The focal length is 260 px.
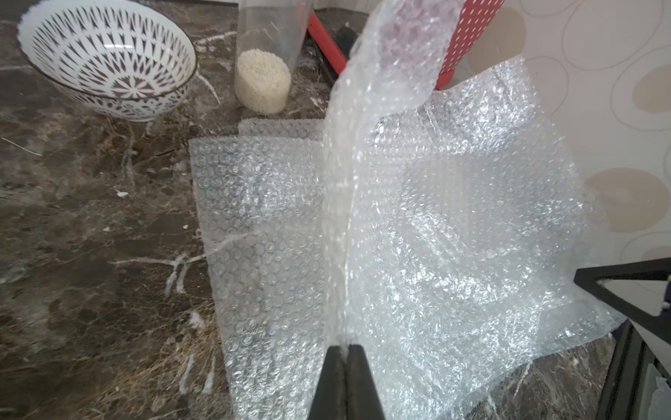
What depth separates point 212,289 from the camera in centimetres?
21.6

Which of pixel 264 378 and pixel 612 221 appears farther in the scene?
pixel 612 221

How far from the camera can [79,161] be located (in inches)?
8.98

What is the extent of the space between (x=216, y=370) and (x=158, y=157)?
0.19 metres

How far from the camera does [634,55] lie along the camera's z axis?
35.4cm

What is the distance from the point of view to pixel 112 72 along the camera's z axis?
10.05 inches

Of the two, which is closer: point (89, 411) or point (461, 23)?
point (89, 411)

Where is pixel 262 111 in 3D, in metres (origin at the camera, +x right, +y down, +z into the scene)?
(-0.087, -0.111, 0.317)

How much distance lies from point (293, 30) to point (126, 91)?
0.17m

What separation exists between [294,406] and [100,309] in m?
0.16

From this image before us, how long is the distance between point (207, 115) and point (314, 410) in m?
0.30

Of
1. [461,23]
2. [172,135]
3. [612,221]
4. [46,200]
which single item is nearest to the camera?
[46,200]

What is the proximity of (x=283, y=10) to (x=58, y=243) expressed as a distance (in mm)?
250

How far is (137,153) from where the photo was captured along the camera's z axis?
0.25 m

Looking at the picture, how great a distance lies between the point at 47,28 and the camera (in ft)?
0.70

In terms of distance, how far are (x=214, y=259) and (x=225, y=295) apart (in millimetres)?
31

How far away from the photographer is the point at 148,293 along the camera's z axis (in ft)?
0.68

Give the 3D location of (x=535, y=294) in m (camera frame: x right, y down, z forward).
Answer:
(0.240, 0.094, 0.298)

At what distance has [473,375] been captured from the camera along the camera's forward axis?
26.3 centimetres

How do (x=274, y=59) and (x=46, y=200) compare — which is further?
(x=274, y=59)

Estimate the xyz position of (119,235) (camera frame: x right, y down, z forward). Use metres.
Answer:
(-0.176, 0.020, 0.216)

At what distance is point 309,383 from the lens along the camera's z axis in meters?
0.21

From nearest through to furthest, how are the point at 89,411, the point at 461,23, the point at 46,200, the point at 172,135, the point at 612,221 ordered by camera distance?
1. the point at 89,411
2. the point at 46,200
3. the point at 172,135
4. the point at 461,23
5. the point at 612,221
